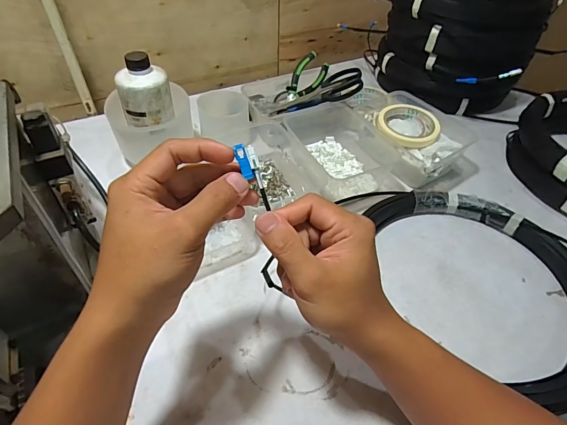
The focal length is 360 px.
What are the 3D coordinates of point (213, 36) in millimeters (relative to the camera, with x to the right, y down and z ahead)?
(-159, -400, 813)

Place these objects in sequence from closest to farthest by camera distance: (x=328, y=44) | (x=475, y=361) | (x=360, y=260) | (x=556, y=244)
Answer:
(x=360, y=260), (x=475, y=361), (x=556, y=244), (x=328, y=44)

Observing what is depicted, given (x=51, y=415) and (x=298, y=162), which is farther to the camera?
(x=298, y=162)

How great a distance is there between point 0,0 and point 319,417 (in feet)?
2.58

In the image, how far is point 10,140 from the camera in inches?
10.74

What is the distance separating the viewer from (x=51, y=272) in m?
0.34

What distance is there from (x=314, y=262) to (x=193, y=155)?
0.11 meters

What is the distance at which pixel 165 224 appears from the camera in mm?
219

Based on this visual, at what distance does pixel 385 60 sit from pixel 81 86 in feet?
1.92

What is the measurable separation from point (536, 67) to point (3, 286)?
156.2 cm

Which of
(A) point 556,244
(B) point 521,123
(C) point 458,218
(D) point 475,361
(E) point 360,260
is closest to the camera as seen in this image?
(E) point 360,260

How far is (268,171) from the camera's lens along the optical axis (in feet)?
1.89

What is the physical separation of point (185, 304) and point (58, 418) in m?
0.22

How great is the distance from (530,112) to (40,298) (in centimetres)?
72.2

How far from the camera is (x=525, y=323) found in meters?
0.41

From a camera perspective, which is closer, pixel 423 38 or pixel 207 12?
pixel 423 38

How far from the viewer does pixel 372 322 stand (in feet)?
0.86

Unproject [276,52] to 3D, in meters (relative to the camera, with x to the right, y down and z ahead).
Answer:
(-0.018, -0.405, 0.909)

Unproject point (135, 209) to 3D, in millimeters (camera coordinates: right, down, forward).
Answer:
(-94, -2, 230)

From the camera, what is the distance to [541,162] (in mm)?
536

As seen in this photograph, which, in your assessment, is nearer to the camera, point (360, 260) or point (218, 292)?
point (360, 260)

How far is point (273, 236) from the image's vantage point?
256 millimetres

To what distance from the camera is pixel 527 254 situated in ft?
1.58
